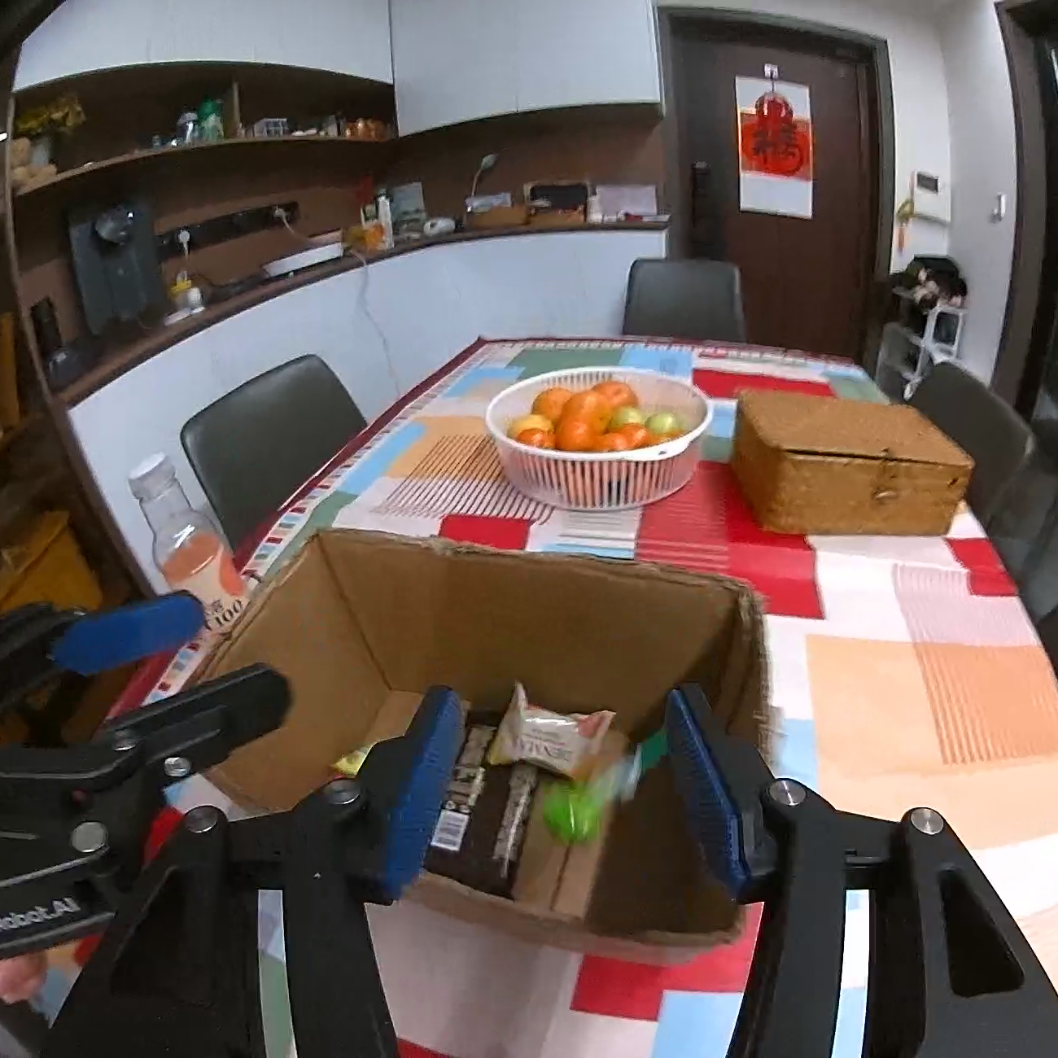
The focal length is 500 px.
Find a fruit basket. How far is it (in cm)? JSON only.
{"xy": [639, 475], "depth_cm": 47.9}
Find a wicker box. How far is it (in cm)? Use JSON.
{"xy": [815, 465], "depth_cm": 41.2}
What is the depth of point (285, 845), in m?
0.061
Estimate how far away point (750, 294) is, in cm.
193.0
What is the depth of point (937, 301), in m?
1.317
